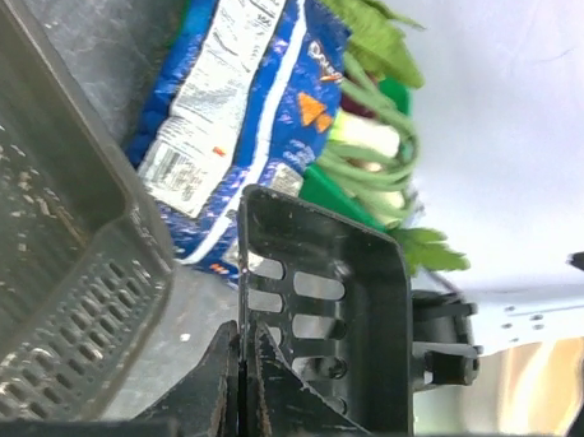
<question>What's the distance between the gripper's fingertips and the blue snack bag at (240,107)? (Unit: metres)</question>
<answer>0.298 metres</answer>
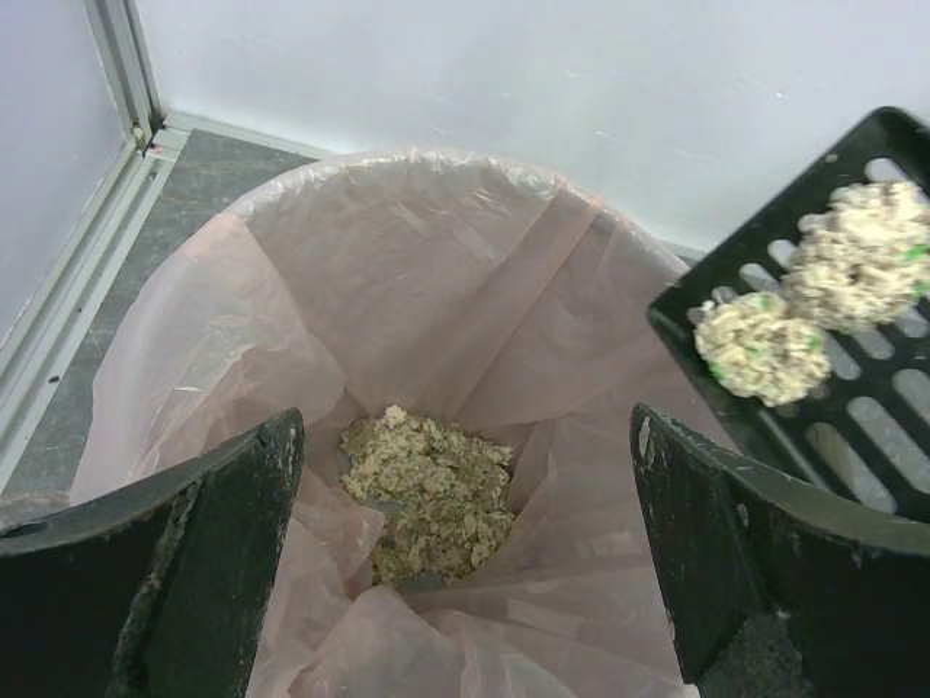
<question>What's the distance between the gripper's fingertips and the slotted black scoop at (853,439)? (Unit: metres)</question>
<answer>0.137 metres</answer>
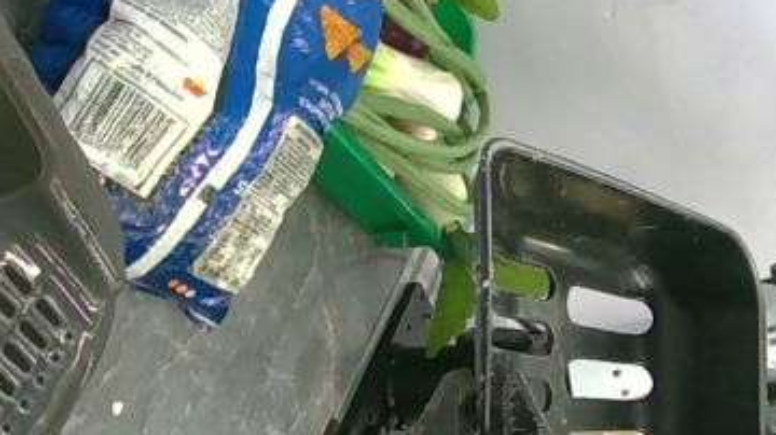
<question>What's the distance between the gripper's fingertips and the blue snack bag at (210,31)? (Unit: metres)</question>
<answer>0.311 metres</answer>
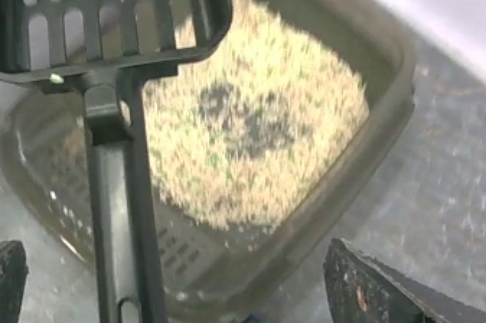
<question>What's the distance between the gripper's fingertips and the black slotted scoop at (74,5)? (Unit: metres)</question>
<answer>0.146 metres</answer>
